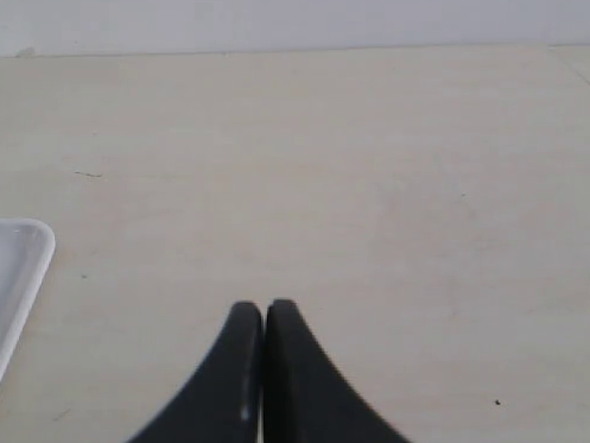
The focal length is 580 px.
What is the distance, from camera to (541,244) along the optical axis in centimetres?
38.7

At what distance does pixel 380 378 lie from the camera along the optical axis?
0.305 m

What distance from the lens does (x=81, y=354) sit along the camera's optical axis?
31.3cm

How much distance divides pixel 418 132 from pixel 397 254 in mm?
159

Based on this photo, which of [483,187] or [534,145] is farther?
[534,145]

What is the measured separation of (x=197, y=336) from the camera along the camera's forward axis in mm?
323

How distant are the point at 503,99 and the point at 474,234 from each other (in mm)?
207

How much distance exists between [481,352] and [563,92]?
33.9cm

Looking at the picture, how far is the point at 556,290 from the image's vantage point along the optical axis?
13.99 inches

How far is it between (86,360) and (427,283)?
19.9 centimetres

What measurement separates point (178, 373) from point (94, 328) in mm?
59

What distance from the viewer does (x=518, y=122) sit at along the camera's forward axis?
51.1 cm

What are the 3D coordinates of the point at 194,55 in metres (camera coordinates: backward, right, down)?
(-0.623, -0.109, -0.180)

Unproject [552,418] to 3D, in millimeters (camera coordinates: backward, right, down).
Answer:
(-290, 121, 92)

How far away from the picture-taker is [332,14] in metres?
0.605

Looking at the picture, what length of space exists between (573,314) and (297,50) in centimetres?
40.3

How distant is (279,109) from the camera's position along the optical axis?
528 mm

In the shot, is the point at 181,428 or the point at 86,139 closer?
the point at 181,428

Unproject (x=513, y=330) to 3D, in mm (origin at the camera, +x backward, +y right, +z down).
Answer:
(-331, 119, 59)

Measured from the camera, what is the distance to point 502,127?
504mm

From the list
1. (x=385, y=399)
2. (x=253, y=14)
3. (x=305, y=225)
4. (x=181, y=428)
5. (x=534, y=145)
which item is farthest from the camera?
(x=253, y=14)

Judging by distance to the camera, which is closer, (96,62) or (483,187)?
(483,187)

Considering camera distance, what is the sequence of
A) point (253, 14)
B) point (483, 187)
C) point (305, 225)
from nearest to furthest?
point (305, 225) < point (483, 187) < point (253, 14)
